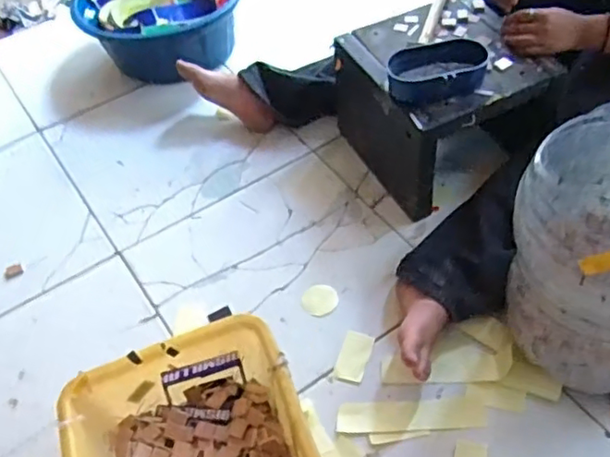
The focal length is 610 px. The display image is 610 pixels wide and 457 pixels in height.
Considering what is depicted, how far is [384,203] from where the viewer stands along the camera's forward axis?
1042mm

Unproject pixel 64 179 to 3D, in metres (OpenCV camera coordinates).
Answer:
(-0.443, -0.089, 1.168)

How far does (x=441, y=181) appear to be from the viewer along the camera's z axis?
3.514 ft

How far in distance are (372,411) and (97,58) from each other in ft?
3.18

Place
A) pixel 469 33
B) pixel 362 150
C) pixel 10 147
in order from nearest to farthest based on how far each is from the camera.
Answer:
pixel 469 33 < pixel 362 150 < pixel 10 147

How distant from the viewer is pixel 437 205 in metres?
1.03

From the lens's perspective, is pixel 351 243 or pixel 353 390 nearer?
pixel 353 390

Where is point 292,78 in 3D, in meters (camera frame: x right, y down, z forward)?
(-0.021, -0.274, 1.138)

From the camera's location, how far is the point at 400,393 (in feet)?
2.71

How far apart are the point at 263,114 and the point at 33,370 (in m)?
0.59

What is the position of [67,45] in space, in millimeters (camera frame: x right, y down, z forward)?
(-512, -394, 1386)

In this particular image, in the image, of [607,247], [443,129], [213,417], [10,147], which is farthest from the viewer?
[10,147]

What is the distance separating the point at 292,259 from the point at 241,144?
28.9 cm

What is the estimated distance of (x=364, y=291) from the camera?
0.95m

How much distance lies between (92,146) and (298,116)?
400mm

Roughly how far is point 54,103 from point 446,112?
2.675 feet

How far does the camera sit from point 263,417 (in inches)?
30.54

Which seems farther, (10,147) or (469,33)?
(10,147)

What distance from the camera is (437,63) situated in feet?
2.92

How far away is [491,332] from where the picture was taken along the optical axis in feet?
2.78

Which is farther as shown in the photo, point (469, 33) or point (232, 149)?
point (232, 149)

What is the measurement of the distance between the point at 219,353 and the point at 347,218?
1.138 ft

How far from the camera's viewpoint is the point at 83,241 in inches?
41.72
